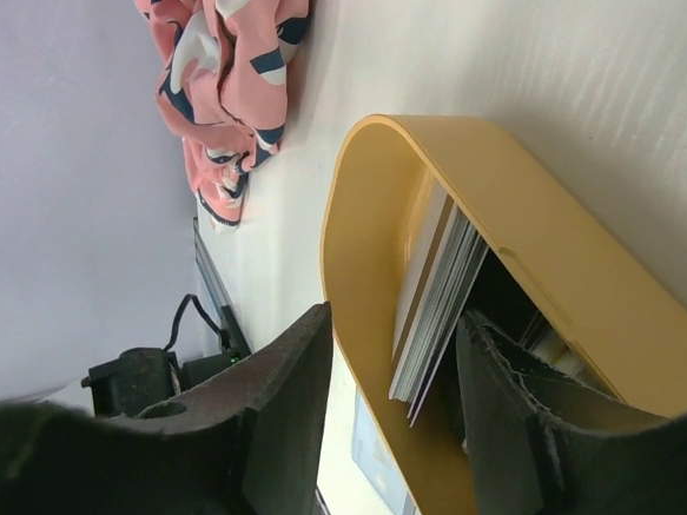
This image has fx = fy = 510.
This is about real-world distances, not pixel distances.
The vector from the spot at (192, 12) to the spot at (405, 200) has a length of 24.9 cm.
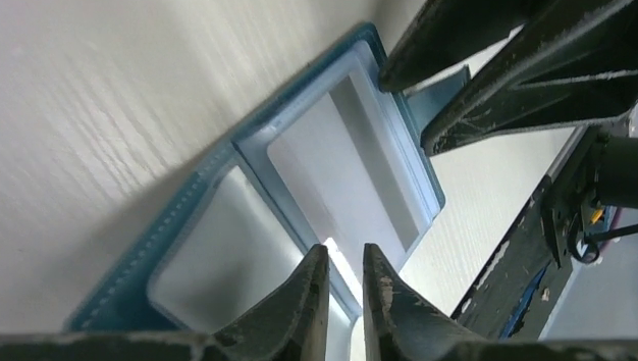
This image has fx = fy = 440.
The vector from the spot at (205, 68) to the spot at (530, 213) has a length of 26.7 cm.
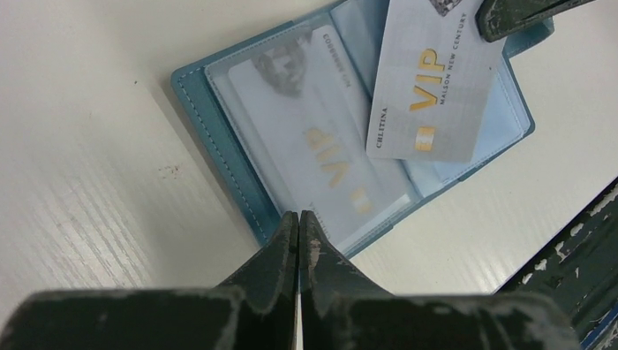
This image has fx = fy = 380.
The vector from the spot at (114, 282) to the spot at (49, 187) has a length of 4.2 cm.
